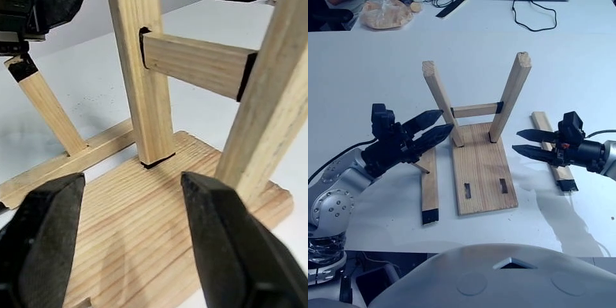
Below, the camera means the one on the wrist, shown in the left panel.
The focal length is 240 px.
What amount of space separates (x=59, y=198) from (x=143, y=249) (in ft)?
0.35

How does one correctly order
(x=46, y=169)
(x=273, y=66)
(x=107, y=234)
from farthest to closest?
1. (x=46, y=169)
2. (x=107, y=234)
3. (x=273, y=66)

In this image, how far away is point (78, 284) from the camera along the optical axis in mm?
156

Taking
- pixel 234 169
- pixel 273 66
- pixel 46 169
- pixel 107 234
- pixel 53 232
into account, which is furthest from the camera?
pixel 46 169

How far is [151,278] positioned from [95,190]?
0.10m

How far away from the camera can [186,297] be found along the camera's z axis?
0.499ft

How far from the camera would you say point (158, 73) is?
0.629 ft

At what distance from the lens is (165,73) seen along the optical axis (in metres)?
0.17

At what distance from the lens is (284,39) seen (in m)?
0.09

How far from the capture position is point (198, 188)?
86 mm

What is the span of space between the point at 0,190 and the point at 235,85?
0.26m

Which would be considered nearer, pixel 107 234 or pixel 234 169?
pixel 234 169

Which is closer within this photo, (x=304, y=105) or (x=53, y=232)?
(x=53, y=232)

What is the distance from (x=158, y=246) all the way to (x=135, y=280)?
27mm

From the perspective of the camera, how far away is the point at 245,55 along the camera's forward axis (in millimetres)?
119

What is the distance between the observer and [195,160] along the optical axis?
0.738ft

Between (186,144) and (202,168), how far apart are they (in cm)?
3.9

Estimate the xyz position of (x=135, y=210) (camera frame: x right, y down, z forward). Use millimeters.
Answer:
(-15, 46, 194)

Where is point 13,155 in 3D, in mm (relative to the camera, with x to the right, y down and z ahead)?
(-204, 1, 339)

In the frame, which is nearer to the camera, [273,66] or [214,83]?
[273,66]

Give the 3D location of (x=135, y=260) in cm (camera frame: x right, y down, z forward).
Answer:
(-1.2, 7.3, 16.0)

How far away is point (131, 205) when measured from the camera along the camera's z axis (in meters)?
0.20

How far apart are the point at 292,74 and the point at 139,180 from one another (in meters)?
0.15
